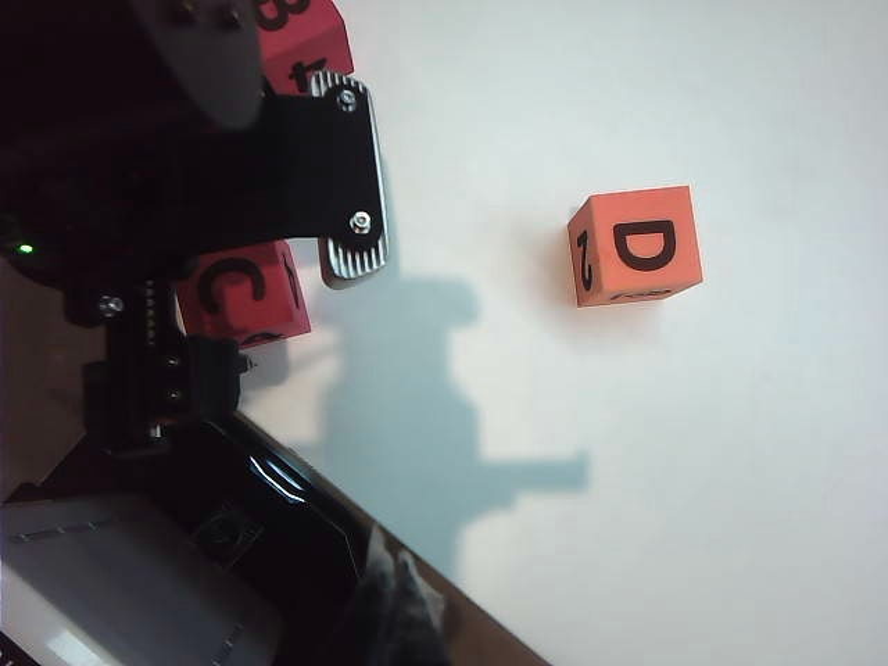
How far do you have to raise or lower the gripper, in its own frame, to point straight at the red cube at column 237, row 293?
Down 62 mm.
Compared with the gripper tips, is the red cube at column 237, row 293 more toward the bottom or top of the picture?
Top.
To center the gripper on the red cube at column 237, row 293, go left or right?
Left.
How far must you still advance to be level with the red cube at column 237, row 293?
205 mm.
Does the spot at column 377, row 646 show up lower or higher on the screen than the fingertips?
Lower.
